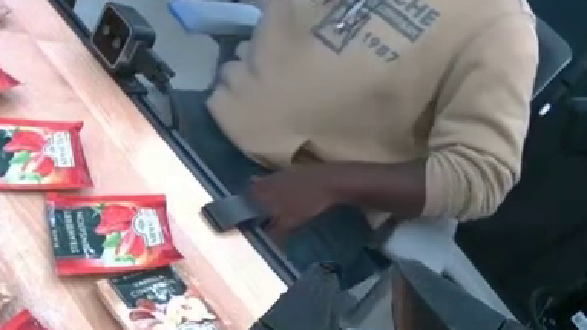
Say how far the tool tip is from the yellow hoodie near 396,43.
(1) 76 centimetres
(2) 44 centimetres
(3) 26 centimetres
(2) 44 centimetres
